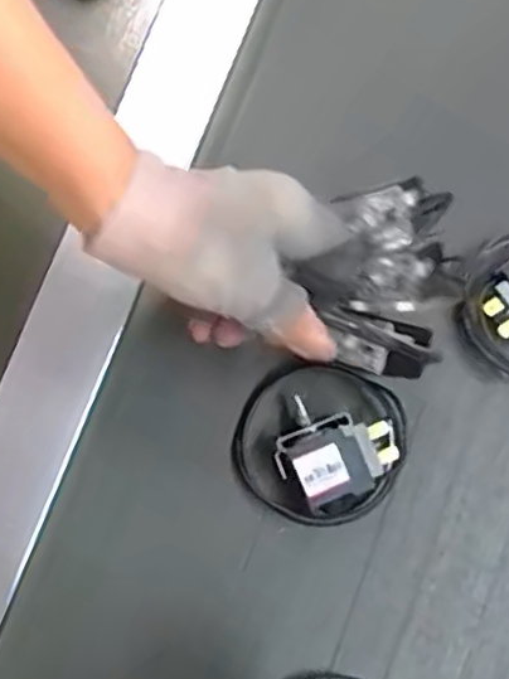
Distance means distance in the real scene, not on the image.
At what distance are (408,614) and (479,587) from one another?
4.1 cm

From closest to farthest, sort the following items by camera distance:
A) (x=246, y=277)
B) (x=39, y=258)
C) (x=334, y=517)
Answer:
1. (x=246, y=277)
2. (x=334, y=517)
3. (x=39, y=258)

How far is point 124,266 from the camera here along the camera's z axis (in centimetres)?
36.0

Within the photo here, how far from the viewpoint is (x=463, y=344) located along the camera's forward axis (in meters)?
0.45

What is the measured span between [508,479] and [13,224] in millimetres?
345

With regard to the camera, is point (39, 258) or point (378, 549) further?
point (39, 258)

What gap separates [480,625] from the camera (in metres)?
0.43

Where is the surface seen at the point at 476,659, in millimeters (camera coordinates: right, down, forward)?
(118, 170, 423)

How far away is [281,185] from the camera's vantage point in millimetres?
358

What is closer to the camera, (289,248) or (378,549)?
(289,248)

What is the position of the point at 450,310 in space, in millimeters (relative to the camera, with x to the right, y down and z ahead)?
(106, -15, 444)

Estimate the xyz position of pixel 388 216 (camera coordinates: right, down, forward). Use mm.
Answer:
(62, -57, 383)

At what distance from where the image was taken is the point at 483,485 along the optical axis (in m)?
0.44

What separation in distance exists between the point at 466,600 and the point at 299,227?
223 millimetres

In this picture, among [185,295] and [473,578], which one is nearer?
[185,295]

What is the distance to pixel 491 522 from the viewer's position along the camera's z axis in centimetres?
43.8

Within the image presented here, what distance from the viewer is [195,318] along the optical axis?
1.259ft

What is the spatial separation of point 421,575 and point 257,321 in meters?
0.18

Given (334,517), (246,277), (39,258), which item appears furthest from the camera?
(39,258)

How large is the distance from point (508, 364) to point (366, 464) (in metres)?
0.10

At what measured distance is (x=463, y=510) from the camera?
438 mm

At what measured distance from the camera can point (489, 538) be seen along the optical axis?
1.427ft
